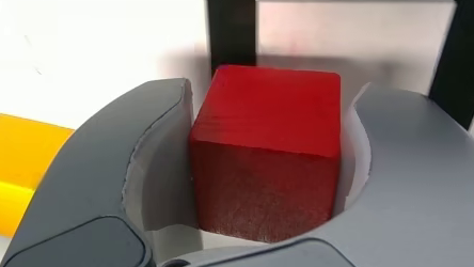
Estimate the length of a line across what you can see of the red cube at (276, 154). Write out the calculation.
Physical span ~ 3.8 cm
Edges: (190, 149), (338, 159)
Apparent span = sqrt((338 - 190)**2 + (159 - 149)**2) = 148 px
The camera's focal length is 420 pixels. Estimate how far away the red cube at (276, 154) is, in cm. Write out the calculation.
Distance from the camera = focal length * physical span / apparent span = 420 * 3.8 / 148 = 10.8 cm
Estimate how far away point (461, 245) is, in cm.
6.0
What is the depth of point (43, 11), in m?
0.162
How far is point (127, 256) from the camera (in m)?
0.068
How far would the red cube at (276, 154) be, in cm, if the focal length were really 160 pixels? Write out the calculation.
Distance from the camera = focal length * physical span / apparent span = 160 * 3.8 / 148 = 4.1 cm
